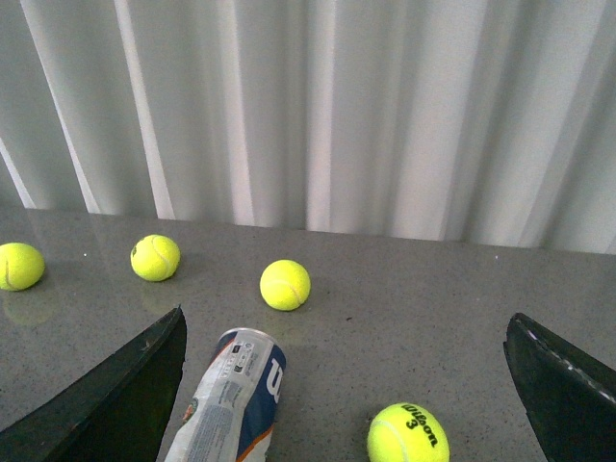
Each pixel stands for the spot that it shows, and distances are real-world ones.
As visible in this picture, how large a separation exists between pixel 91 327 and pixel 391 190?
510mm

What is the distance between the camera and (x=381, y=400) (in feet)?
1.33

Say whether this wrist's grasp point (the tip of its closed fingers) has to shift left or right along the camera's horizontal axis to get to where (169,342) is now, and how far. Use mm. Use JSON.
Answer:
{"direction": "left", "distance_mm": 40}

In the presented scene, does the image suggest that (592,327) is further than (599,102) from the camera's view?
No

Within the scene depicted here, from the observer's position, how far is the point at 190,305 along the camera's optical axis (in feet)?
1.73

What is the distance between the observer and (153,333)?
86mm

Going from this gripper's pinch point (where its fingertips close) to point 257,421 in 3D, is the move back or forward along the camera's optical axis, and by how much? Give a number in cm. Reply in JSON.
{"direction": "forward", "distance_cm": 23.6}

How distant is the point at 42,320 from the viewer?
1.629 feet

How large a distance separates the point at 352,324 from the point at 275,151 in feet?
1.06

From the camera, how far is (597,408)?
0.235 feet

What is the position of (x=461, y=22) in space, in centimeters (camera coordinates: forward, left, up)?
(51.4, -20.7, 28.9)

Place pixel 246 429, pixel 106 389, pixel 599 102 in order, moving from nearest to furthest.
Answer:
1. pixel 106 389
2. pixel 246 429
3. pixel 599 102

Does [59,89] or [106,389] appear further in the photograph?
[59,89]

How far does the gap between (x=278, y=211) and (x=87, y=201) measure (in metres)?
0.36

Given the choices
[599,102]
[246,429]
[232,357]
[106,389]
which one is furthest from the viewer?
[599,102]

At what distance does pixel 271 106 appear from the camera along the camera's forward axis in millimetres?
613

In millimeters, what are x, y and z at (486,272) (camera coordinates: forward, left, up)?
(614, -287, -60)

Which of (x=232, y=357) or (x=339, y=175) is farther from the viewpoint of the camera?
(x=339, y=175)

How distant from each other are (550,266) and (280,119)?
1.677 ft

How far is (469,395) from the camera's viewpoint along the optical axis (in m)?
0.41

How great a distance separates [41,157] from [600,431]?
2.815 ft

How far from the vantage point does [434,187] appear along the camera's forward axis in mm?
654

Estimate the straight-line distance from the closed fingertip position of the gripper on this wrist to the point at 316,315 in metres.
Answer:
0.42

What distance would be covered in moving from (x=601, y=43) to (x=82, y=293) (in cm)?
79.6

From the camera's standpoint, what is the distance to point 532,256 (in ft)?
2.17

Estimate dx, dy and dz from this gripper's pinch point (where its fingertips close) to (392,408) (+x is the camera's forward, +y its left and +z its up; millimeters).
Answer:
(240, -67, -132)

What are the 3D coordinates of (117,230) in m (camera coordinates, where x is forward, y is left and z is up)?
(0.695, 0.347, 0.009)
